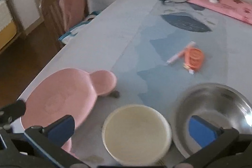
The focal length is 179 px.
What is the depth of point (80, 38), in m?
0.566
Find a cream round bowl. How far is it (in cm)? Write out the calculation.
Position in the image: (136, 133)
Opposite edges: (101, 135), (171, 135)
Apparent size = 171 - 101 = 70 px
Actual size ~ 12.0 cm
Depth = focal length * actual size / apparent size = 179 * 12.0 / 70 = 30.7 cm
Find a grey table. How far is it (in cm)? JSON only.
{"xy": [243, 46], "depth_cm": 53.7}
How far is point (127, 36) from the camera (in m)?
0.568
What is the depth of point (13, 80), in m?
1.448
